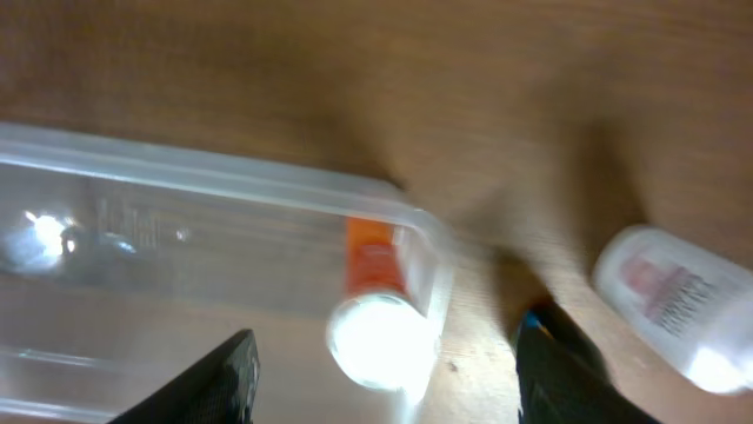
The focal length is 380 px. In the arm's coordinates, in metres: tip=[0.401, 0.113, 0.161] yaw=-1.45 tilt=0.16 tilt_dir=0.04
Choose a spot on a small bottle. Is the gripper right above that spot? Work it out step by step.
Small bottle: pixel (675, 289)
Where the gripper would land: (371, 294)
Offset right in the picture ≈ 0.170 m
Offset up in the picture ≈ -0.038 m
Picture right, in the arm's axes = (cos(yaw), sin(yaw)) = (cos(-1.45), sin(-1.45)) = (0.121, -0.993)
Picture up, in the arm's axes = (-sin(yaw), cos(yaw)) = (0.993, 0.121)
Move = offset right * picture right + offset up * picture up = 0.170 * (0.121, -0.993) + (-0.038) * (0.993, 0.121) = (-0.017, -0.173) m
Target = tip + move = (0.401, 0.113) + (-0.017, -0.173) = (0.384, -0.060) m
Length of the move = sqrt((-0.017)^2 + (-0.173)^2) = 0.174 m
Lined up (within 0.02 m)? 0.174 >= 0.02, so no
